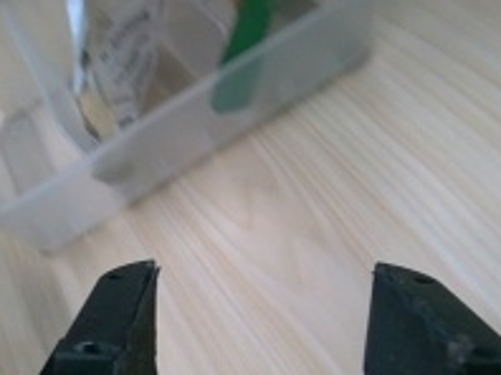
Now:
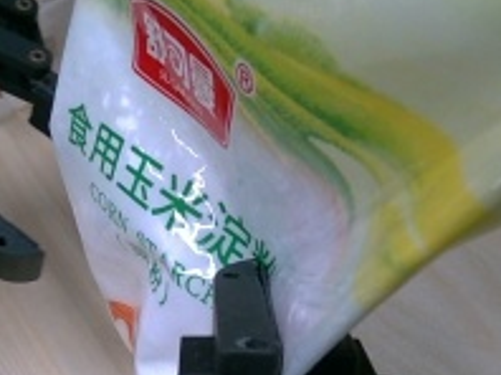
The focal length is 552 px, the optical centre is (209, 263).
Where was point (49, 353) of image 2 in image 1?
out of view
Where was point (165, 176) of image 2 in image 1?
out of view
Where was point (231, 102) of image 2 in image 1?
out of view
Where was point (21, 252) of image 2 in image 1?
moved
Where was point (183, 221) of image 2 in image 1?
out of view
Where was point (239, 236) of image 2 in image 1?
out of view
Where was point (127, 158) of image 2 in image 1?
out of view
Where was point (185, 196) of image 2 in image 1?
out of view
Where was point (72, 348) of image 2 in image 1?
out of view
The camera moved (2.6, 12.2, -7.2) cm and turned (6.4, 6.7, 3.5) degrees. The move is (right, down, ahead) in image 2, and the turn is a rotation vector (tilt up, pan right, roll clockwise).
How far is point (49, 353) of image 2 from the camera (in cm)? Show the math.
Same point in image 1: out of view, so can't triangulate
Depth ≈ 24.2 cm
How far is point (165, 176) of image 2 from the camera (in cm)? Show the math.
Same point in image 1: out of view, so can't triangulate
Depth ≈ 13.5 cm
